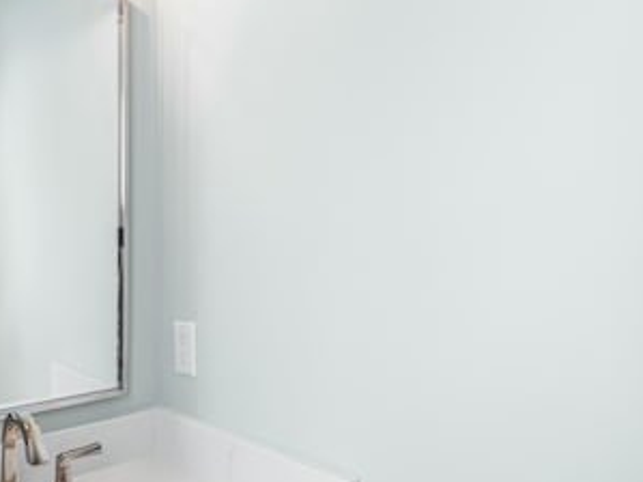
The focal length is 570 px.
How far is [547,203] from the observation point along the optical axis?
853mm

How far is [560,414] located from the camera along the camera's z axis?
2.78ft

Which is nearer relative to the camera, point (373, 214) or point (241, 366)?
point (373, 214)

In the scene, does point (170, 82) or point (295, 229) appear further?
point (170, 82)

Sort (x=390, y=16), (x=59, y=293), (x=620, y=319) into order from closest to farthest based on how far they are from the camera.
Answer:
(x=620, y=319), (x=390, y=16), (x=59, y=293)

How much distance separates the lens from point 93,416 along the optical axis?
1.23 m

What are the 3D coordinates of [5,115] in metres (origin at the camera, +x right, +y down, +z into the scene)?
(-0.67, -0.27, 1.11)

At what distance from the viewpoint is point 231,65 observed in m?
1.21

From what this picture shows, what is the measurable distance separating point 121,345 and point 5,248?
35cm

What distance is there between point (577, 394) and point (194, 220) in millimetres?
799

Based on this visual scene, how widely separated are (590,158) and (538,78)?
129 millimetres

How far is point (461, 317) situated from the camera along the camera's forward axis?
0.93 m

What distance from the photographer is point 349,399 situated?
1043mm

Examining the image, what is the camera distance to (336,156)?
106cm

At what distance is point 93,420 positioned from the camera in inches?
48.0

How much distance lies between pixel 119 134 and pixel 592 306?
3.26 ft

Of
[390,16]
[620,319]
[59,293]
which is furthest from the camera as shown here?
[59,293]

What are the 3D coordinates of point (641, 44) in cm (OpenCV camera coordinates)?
(37, -24, 78)

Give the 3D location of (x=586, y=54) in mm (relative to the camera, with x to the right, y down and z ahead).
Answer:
(322, -239, 821)

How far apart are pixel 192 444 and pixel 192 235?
468 millimetres

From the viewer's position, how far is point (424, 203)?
960 millimetres

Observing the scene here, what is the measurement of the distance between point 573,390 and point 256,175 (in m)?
0.65
